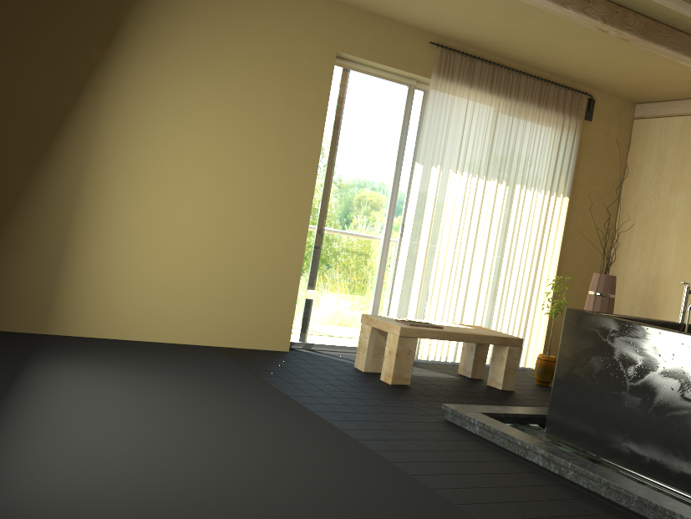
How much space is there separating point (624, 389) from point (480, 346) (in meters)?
2.14

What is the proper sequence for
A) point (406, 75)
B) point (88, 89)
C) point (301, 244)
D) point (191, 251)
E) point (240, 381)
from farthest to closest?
point (406, 75) > point (301, 244) > point (191, 251) > point (88, 89) > point (240, 381)

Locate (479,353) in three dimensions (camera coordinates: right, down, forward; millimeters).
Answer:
(1043, 731, 5811)

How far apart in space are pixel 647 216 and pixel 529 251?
124cm

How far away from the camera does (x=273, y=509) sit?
2490mm

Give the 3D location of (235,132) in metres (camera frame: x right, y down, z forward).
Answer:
(-0.79, -0.91, 5.27)

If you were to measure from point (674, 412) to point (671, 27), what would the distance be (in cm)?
279

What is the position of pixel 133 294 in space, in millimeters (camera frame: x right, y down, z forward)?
(-1451, 240, 5040)

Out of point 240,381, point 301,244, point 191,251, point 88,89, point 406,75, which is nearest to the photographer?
point 240,381

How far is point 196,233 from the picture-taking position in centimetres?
521

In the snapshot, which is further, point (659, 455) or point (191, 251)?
point (191, 251)

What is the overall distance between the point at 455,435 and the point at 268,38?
10.2 ft

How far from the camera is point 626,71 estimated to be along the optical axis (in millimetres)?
6173

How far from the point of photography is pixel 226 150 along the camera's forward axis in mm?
5255

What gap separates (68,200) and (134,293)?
0.76 meters

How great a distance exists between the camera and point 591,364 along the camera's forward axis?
389 cm

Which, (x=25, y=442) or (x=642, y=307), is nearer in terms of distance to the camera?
(x=25, y=442)

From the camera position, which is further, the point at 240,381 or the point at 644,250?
the point at 644,250

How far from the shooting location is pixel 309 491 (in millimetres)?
2722

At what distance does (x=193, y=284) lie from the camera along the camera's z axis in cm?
524

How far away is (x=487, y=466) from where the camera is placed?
11.2ft

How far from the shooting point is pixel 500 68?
20.9ft

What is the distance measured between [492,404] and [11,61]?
148 inches
